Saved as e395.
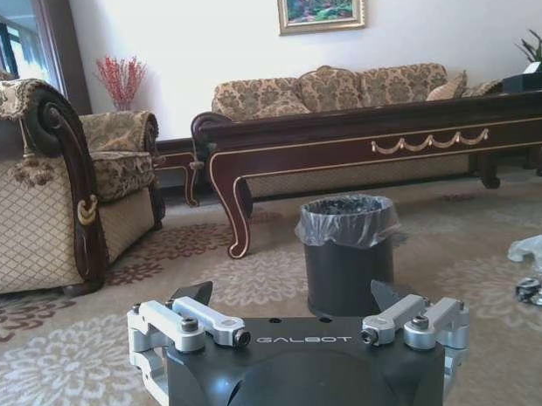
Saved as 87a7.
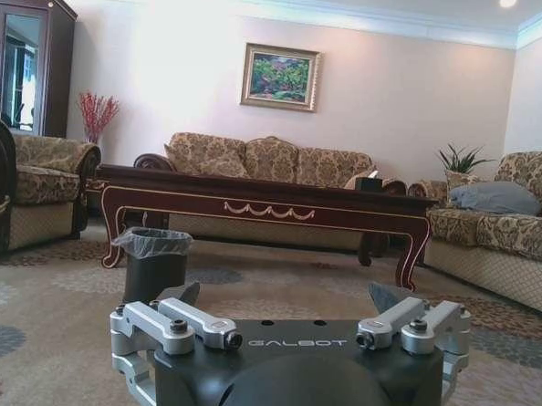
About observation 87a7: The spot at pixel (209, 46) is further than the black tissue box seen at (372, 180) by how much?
Approx. 180cm
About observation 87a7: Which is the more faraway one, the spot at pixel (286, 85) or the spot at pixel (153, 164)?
The spot at pixel (286, 85)
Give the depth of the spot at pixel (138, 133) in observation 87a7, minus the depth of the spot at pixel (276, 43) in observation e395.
61cm
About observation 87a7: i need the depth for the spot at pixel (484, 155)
Approx. 397cm
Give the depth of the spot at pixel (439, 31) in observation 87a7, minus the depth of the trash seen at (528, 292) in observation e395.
312cm
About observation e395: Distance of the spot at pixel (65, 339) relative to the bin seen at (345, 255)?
Approx. 72cm
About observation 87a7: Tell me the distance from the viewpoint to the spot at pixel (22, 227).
Approx. 178cm
